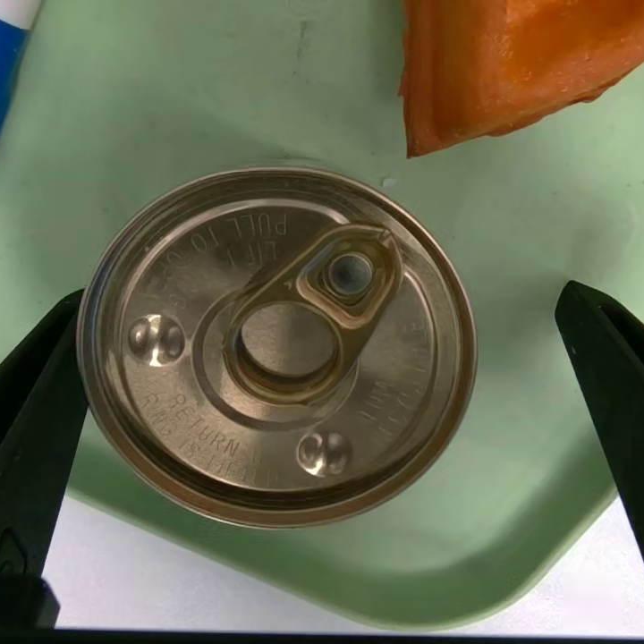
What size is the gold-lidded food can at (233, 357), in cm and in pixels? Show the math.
Actual size ≈ 6.6 cm
Edges: (87, 394), (466, 299)
Size in pixels = √((466 − 87)² + (394 − 299)²) = 391 px
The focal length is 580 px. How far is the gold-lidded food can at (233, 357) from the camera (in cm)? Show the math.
Distance = focal length × actual size ÷ size in pixels = 580 × 6.6 ÷ 391 = 9.8 cm
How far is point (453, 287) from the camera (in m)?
0.09
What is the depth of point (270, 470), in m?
0.10
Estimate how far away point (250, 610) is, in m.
0.17
